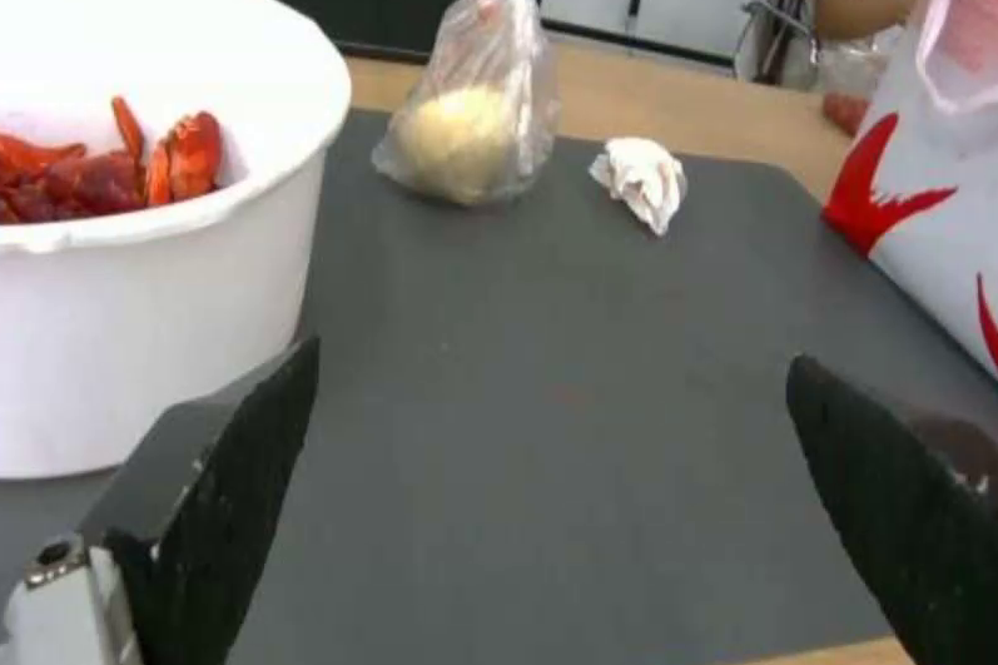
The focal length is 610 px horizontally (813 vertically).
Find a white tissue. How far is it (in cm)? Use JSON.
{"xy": [640, 174], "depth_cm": 43.8}
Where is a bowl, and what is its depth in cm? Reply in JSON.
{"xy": [55, 333], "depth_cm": 17.6}
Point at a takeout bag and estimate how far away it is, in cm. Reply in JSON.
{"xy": [969, 189], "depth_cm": 40.6}
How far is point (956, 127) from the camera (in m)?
0.403
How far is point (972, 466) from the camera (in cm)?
8.3
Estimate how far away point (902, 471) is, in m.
0.092
